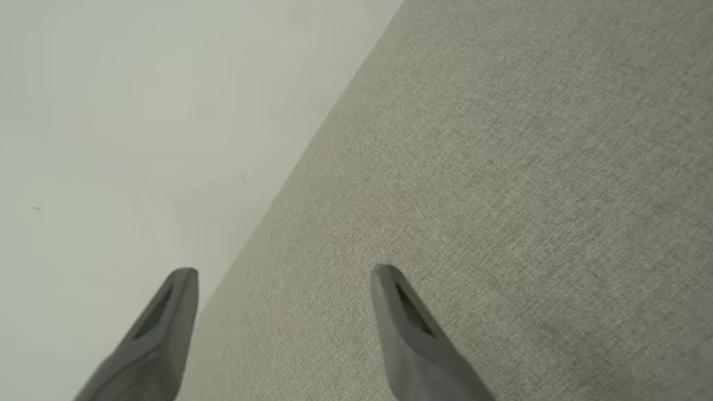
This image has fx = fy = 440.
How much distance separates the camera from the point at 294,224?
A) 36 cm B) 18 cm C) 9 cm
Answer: A
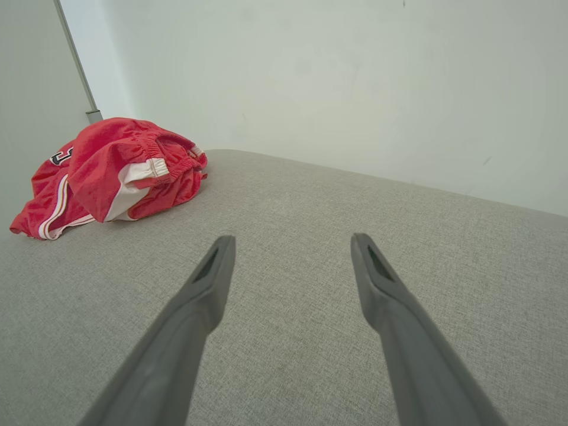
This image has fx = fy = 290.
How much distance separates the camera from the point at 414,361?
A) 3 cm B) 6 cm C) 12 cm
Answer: B
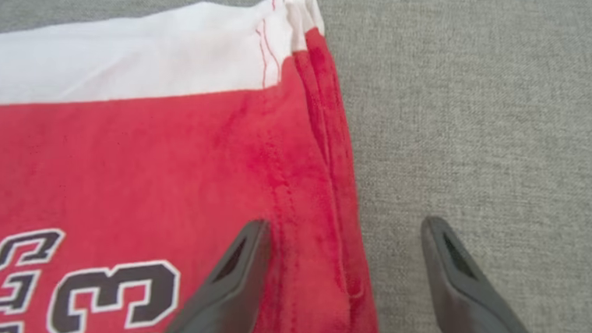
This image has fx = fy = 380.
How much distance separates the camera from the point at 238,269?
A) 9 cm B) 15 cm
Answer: A
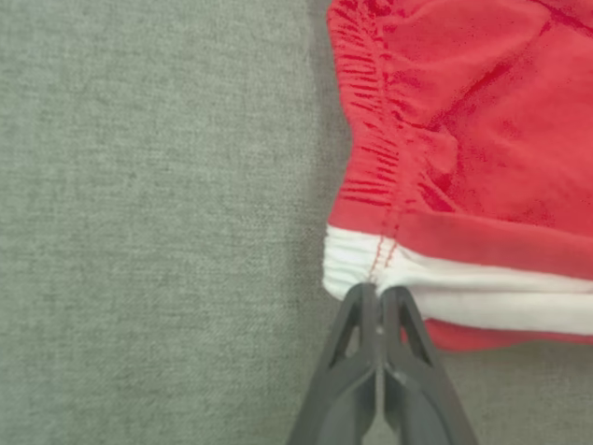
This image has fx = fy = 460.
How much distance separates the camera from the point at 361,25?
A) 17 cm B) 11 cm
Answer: A
